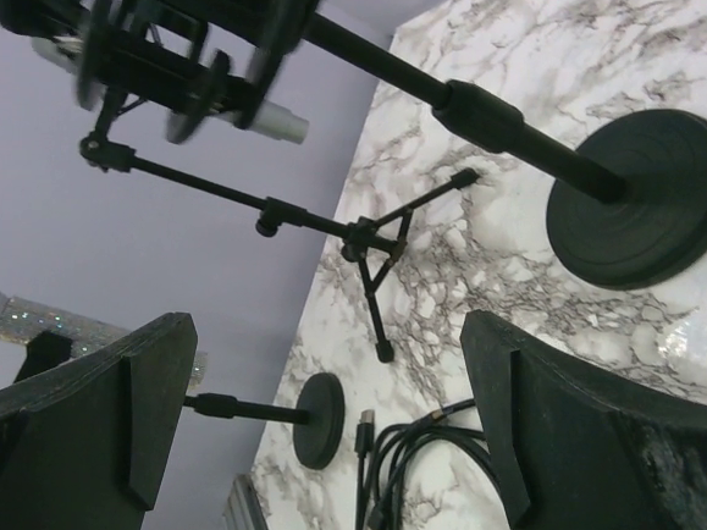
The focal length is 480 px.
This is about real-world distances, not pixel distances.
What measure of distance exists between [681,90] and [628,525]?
0.30 metres

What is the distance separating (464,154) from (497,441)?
0.38 m

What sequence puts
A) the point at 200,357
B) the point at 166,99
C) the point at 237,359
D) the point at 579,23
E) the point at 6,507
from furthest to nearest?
the point at 237,359 > the point at 200,357 > the point at 579,23 > the point at 166,99 > the point at 6,507

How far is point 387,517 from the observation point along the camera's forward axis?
40.5 cm

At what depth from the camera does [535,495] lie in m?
0.10

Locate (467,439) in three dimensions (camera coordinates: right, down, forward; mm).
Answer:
(82, 126, 349)

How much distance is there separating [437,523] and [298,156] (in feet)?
1.72

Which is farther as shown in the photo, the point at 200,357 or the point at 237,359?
the point at 237,359

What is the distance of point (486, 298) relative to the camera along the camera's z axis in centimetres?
38.1

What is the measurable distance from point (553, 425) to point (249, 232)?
25.68 inches

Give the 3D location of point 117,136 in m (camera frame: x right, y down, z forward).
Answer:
(-0.309, -0.169, 0.620)

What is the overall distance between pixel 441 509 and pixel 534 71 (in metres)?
0.36

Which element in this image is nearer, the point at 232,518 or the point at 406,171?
the point at 406,171

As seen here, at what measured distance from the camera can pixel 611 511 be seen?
0.227ft

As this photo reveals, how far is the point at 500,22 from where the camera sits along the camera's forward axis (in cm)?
46.5

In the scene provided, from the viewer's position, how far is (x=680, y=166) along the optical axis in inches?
10.01

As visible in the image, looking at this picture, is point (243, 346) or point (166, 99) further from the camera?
point (243, 346)

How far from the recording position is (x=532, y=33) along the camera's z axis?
0.41m

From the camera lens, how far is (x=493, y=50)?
1.513ft

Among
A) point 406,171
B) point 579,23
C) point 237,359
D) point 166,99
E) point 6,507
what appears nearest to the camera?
point 6,507

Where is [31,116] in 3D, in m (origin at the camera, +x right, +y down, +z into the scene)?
(-0.399, -0.183, 0.580)

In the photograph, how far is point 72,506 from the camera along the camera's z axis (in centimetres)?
8.3

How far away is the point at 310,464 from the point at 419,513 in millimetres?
186
